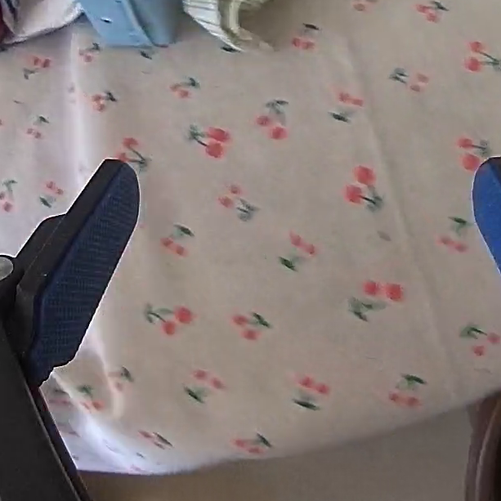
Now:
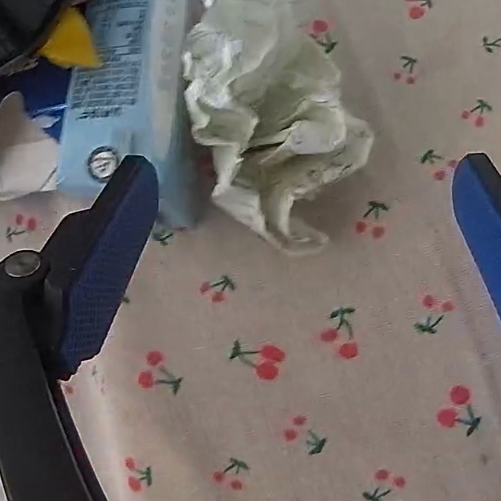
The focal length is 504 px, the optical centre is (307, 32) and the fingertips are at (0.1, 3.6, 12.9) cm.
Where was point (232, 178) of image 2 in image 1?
out of view
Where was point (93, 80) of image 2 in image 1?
out of view
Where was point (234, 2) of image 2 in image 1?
out of view
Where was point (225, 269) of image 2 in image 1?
[192, 73]
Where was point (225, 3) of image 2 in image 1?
out of view
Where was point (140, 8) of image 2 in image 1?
out of view
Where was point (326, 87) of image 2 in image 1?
out of view
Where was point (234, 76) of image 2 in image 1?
out of view
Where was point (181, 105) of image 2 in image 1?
out of view
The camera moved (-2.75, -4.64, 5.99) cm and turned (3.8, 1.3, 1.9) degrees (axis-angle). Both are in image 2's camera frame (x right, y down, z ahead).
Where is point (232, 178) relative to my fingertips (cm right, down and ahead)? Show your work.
Match in image 1: out of view, so can't triangulate
Estimated depth ~ 13.7 cm
Right of the camera = (x - centre x) * depth / focal length = (232 - 307) * 13.7 / 504 = -2.0 cm
Down from the camera = (y - centre y) * depth / focal length = (178 - 32) * 13.7 / 504 = 4.0 cm
Offset = (right, down, depth) - fingertips = (-2.0, 4.0, 13.7) - (0.1, 3.6, 12.9) = (-2.1, 0.4, 0.8) cm
Between the fingers? maybe
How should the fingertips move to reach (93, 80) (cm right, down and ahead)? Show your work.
Match in image 1: out of view, so can't triangulate
Estimated depth ~ 14.8 cm
Right of the camera ~ -6.7 cm
Down from the camera ~ 1.5 cm
Offset = (right, down, depth) - fingertips = (-6.7, 1.5, 14.8) - (0.1, 3.6, 12.9) = (-6.8, -2.1, 1.9) cm
Between the fingers? no
